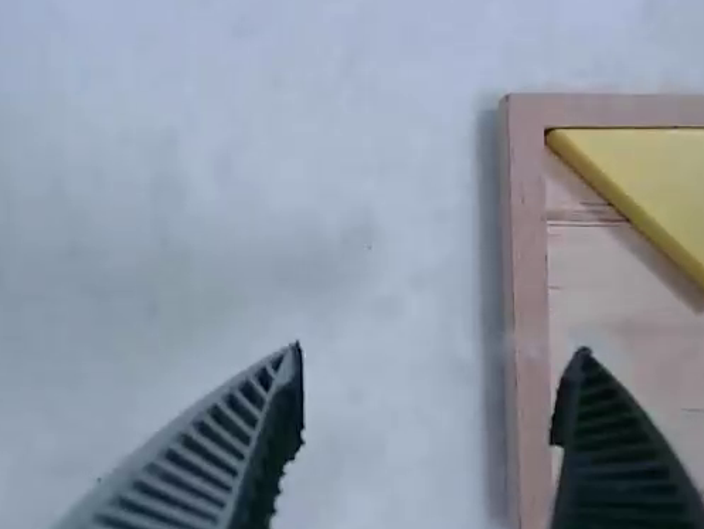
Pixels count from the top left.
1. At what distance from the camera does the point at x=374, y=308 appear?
17.1 centimeters
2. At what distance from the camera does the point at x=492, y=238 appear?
17.3 centimeters
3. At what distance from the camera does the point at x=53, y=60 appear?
16.4 centimeters
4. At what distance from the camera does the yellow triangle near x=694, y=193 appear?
17.3 centimeters
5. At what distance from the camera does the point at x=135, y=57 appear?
16.6 centimeters
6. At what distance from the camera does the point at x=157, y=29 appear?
16.7 centimeters
